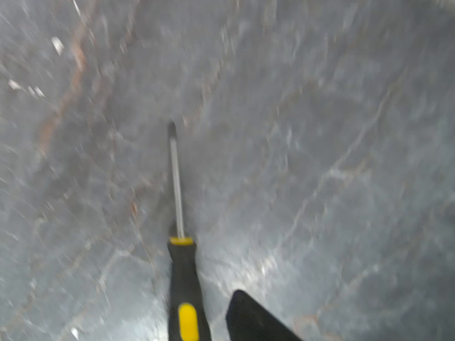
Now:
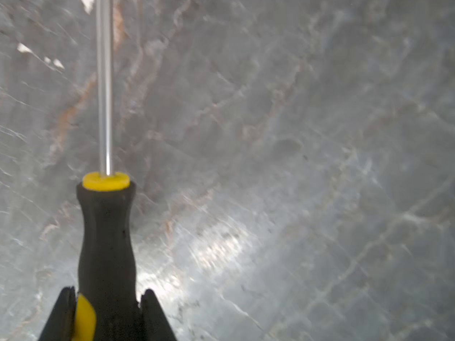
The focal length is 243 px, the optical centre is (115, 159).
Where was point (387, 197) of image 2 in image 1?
[311, 158]
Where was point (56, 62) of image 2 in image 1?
[38, 92]
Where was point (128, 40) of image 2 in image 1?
[89, 67]
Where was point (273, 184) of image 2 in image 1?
[214, 160]
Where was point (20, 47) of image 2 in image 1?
[12, 85]
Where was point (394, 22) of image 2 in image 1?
[283, 24]
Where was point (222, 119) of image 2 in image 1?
[166, 115]
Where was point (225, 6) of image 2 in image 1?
[156, 33]
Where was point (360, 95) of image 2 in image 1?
[270, 81]
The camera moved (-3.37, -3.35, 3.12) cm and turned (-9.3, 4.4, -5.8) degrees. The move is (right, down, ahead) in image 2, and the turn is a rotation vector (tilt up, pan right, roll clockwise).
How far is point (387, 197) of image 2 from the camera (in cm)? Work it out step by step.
In image 1: (311, 158)
Lens distortion: small
With the camera's turn undone = (311, 158) rotated by (9.3, -4.4, 5.8) degrees = (284, 138)
Disparity in x = 284 − 387 = -103 px
Pixels from centre = 284 − 115 = 169 px
Depth = (focal length × move right − pixels from centre × move ahead) ÷ disparity = (243 × (-3.37) − 169 × 3.12) ÷ (-103) = (-818.91 − 527.28) ÷ (-103) = -1346.19 ÷ (-103) = 13.1 cm
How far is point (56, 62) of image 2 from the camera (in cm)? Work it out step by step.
In image 1: (38, 92)
Lens distortion: small, but non-square pixels can throw off triangulation
Depth by eye ≈ 14.9 cm
